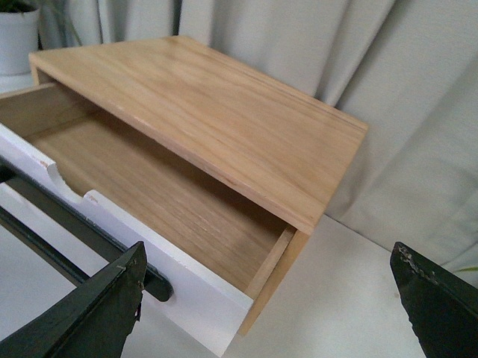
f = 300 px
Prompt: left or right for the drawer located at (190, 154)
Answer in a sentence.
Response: The drawer located at (190, 154) is positioned to the gripper's left.

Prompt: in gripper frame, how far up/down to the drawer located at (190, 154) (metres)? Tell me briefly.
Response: It's 0.041m down in the gripper's frame.

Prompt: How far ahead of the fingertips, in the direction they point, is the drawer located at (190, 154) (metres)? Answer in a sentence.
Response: The approach depth from the fingertips to the drawer located at (190, 154) is about 0.165m.

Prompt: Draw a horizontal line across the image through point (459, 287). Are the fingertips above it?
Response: Yes.

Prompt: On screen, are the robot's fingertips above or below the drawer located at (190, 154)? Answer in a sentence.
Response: The robot's fingertips appear below the drawer located at (190, 154) in the photo.

